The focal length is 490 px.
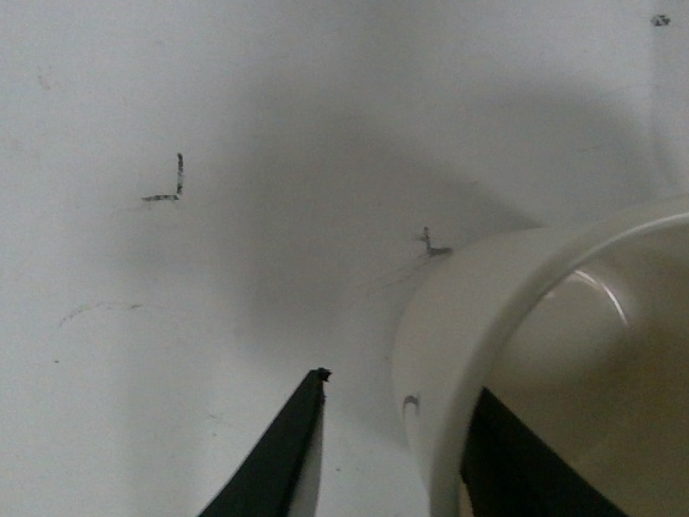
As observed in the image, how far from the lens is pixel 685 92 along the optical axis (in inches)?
6.38

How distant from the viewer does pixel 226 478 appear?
15.6 cm

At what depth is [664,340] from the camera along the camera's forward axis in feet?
0.498

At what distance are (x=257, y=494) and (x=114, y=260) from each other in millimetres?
113

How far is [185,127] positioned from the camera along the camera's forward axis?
155 millimetres

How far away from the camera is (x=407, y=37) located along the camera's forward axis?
0.158 meters

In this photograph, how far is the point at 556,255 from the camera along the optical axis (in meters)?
0.077

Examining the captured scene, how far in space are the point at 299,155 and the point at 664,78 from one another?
123 millimetres

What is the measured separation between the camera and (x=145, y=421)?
0.154m

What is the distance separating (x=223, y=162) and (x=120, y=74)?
0.143ft

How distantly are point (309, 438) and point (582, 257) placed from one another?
5.1 cm

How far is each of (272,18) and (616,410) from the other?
0.169 metres

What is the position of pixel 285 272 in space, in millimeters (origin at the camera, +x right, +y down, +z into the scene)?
(-19, 5, 156)

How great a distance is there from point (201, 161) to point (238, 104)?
0.072ft

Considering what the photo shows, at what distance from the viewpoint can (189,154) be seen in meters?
0.155

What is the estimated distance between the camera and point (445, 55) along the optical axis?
0.521 ft

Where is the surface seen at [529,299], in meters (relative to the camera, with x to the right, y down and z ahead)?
(0.030, 0.007, 0.079)

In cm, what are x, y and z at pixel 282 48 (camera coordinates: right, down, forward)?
(-2.0, -6.8, 15.7)
